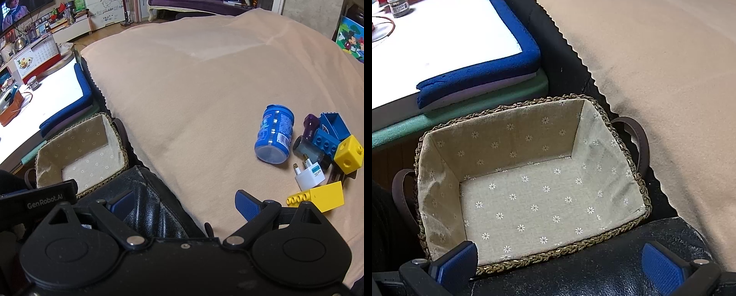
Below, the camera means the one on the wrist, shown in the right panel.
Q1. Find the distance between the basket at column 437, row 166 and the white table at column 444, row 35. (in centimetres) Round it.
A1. ~34 centimetres

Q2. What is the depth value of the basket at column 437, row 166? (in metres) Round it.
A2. ~0.33 metres

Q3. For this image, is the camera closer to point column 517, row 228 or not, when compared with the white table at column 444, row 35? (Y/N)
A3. Y

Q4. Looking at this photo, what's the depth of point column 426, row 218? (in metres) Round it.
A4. ~0.26 metres

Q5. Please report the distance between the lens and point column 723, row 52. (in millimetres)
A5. ~349 millimetres

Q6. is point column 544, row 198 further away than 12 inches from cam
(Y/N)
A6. Y

